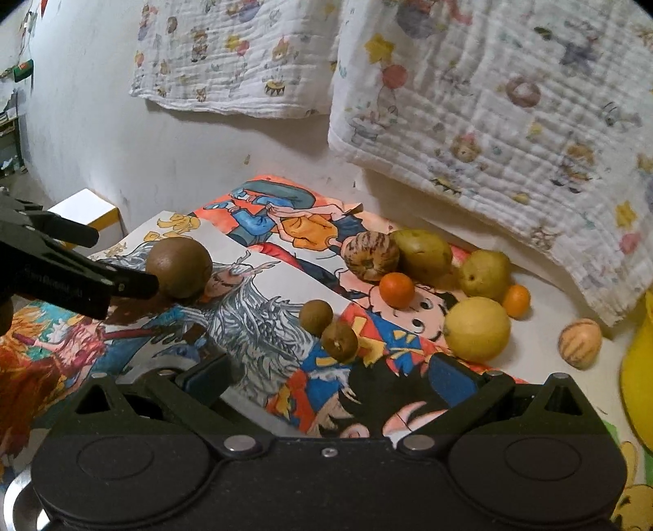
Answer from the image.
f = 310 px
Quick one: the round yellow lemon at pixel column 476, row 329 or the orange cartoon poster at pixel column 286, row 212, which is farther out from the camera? I'd go with the orange cartoon poster.
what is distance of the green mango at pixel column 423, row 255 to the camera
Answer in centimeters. I'd say 29.3 centimeters.
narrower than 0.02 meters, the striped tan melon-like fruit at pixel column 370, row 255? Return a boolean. false
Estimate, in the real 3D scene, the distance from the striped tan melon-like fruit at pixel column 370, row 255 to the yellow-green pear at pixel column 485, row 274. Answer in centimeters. That's roughly 12.1 centimeters.
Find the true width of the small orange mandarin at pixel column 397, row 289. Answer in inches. Around 1.4 inches across.
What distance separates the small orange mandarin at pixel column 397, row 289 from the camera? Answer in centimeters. Close to 27.4 centimeters.
